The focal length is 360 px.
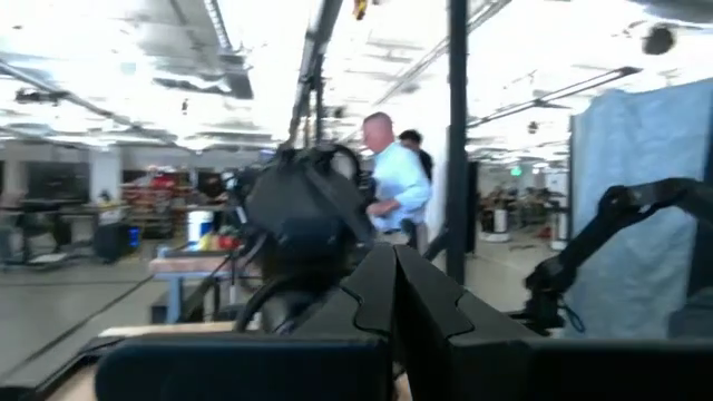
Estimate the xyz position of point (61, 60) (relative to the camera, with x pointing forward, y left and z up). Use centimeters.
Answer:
(403.4, 335.8, 161.5)

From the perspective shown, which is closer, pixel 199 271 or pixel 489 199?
pixel 199 271

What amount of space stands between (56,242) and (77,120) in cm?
164.5

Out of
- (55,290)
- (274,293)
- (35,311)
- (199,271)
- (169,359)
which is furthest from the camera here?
(55,290)

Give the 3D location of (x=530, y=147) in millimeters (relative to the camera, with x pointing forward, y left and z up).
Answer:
(4926, -2363, 767)

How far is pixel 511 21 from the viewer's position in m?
3.19

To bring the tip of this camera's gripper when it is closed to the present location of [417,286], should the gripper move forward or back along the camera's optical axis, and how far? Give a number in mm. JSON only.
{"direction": "back", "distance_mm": 33}

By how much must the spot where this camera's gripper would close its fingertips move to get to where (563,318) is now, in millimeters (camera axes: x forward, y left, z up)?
(781, -499, -266)

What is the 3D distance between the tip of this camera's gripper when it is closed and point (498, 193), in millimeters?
5328

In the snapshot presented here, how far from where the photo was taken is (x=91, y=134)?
16.060 feet

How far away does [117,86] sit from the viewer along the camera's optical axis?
458.3 cm

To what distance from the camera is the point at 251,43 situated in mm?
3727

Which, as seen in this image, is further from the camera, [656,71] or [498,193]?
[498,193]

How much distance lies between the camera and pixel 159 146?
5.06 meters

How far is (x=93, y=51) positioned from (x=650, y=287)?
17.287ft

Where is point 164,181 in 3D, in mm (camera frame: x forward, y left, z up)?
(5023, 2721, 315)

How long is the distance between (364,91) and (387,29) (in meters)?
1.24

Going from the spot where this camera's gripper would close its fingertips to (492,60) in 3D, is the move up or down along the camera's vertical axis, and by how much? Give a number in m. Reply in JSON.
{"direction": "up", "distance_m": 1.572}

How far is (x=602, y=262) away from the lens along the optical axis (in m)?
2.03

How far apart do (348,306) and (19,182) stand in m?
6.29

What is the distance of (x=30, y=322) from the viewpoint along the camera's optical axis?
2.95 metres

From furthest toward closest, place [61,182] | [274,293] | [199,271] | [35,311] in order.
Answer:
[61,182] → [35,311] → [199,271] → [274,293]

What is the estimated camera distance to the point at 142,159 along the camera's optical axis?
16.420ft

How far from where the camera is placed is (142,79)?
4.40 metres

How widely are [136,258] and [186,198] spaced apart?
1124 mm

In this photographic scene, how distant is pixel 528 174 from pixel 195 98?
473.5 centimetres

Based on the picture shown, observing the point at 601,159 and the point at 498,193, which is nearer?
the point at 601,159
